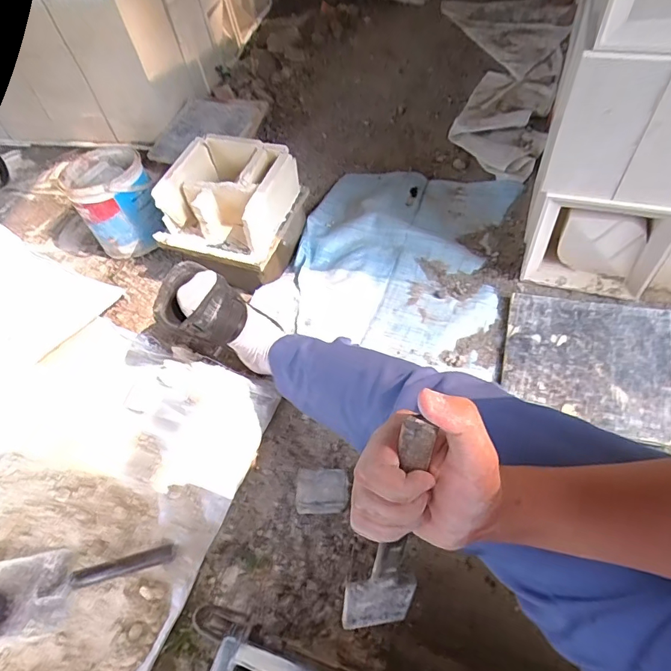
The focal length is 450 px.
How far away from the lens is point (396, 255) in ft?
3.13

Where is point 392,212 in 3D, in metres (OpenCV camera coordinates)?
(0.129, -0.275, 0.998)

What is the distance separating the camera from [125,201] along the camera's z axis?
95.3 cm

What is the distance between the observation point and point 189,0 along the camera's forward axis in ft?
4.18

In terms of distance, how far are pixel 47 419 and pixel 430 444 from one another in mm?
812

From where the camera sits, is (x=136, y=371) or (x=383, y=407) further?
(x=136, y=371)

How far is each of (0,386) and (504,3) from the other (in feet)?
6.40

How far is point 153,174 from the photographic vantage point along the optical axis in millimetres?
1294

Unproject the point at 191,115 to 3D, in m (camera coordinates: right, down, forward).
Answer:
(-0.406, -0.621, 1.256)

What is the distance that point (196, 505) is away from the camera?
70.5cm

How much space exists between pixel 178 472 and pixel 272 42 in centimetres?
140.8

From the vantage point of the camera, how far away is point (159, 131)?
50.48 inches

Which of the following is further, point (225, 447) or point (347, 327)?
point (347, 327)

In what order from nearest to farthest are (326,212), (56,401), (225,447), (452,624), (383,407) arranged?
(383,407)
(452,624)
(225,447)
(56,401)
(326,212)

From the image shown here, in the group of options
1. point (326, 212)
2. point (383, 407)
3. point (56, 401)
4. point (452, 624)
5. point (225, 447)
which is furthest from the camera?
point (326, 212)

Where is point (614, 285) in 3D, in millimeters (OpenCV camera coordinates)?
(515, -93, 824)

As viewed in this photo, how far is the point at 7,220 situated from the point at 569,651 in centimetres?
150.2

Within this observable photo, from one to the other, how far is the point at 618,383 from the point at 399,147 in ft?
2.42

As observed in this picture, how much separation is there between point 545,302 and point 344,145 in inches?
26.25

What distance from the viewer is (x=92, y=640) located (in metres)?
0.61

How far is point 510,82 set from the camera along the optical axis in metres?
1.30

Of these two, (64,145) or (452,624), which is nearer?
(452,624)

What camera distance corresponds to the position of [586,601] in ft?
1.16
